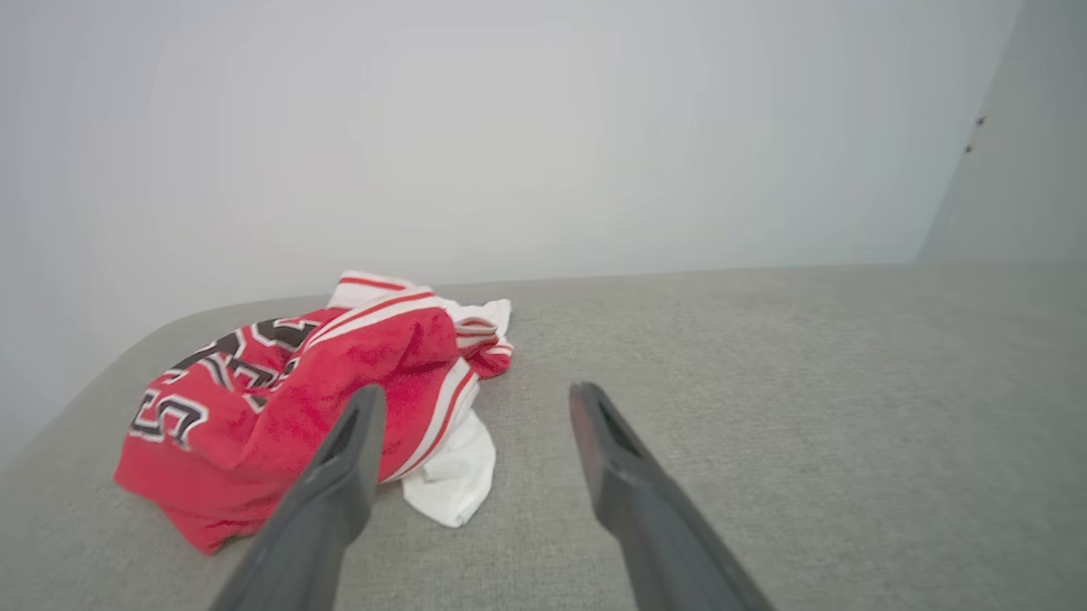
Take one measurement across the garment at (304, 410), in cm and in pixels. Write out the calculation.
Physical size ~ 20.8 cm
Edges: (142, 495), (484, 317)
Size in pixels = sqrt((484 - 142)**2 + (495 - 317)**2) = 386 px
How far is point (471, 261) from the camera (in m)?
0.65
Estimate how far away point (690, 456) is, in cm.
25.1
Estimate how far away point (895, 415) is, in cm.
26.5
